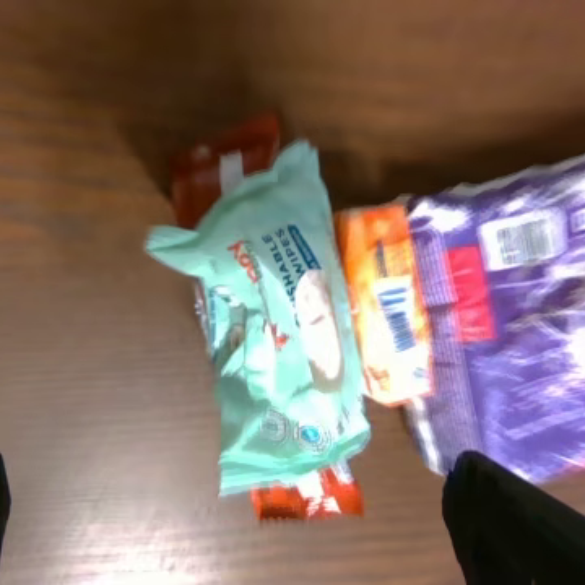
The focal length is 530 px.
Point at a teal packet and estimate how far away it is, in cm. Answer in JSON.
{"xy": [259, 249], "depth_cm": 17.0}
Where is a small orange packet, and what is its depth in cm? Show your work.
Location: (374, 241)
Opposite edges: (368, 208), (406, 400)
Span in the image = √((406 - 368)² + (400 - 208)²) = 196 px
Real span ≈ 7.2 cm
Depth = focal length · real span / span in the image = 530 · 7.2 / 196 = 19.5 cm
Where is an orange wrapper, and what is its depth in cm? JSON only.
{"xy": [238, 155], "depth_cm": 19.6}
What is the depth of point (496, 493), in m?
0.077
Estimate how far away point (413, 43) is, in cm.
24.7
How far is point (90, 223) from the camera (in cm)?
22.2
